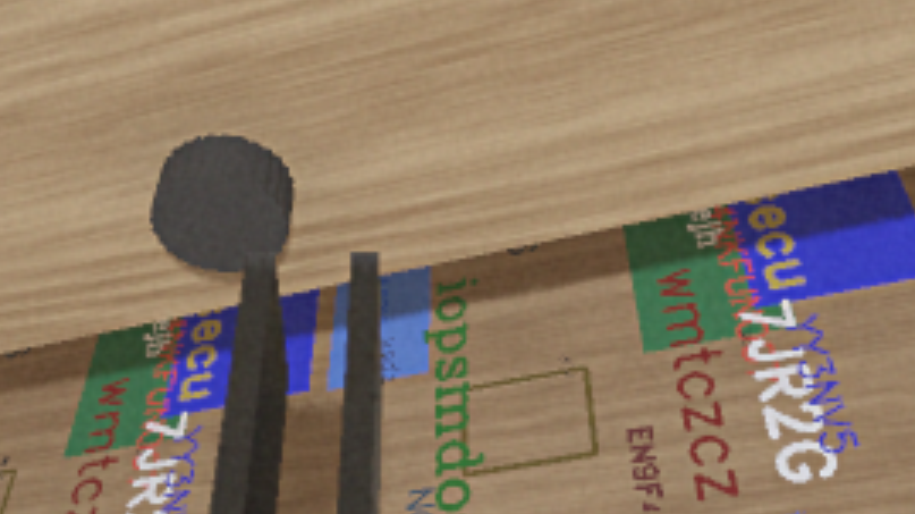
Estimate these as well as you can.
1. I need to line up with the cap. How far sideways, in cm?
left: 5.8 centimetres
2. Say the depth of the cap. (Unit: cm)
40.5 centimetres
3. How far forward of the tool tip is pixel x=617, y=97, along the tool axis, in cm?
22.0 centimetres
